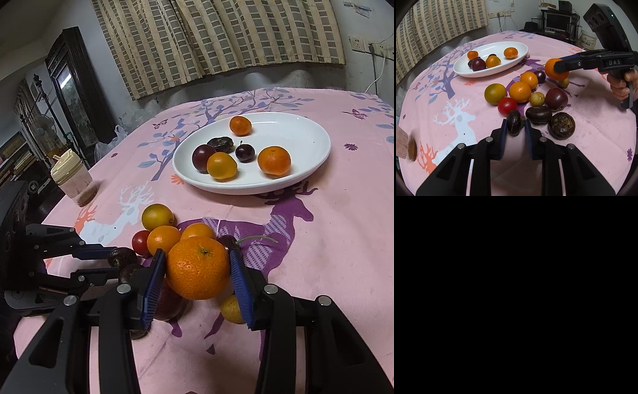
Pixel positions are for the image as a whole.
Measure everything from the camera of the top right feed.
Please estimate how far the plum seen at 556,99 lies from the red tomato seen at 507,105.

About 7.5 centimetres

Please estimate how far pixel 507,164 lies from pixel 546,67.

About 16.0 centimetres

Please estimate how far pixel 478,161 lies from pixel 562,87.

About 19.9 centimetres

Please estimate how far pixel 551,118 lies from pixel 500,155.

About 8.7 centimetres

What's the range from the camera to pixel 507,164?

About 10.3 centimetres

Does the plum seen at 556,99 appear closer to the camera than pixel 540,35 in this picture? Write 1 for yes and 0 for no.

1

